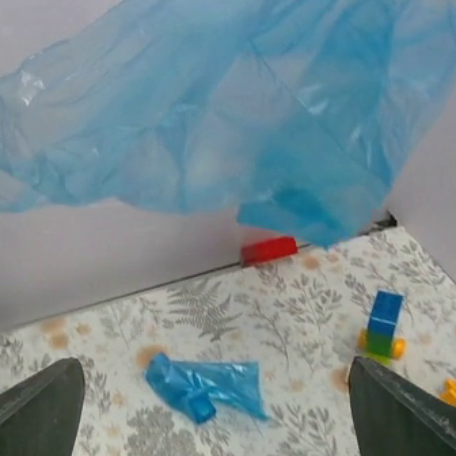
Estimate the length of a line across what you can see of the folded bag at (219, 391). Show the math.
True span ≈ 14.5 cm
Edge pixels: (151, 385), (260, 396)
Span in the image = √((260 - 151)² + (396 - 385)²) = 110 px
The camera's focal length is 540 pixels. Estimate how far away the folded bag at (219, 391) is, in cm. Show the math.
Distance from the camera = focal length × true span / span in the image = 540 × 14.5 / 110 = 71.2 cm
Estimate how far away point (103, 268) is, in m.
0.83
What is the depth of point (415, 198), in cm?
87.0
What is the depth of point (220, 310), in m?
0.80
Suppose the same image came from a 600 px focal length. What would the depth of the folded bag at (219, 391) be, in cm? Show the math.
Distance from the camera = focal length × true span / span in the image = 600 × 14.5 / 110 = 79.1 cm
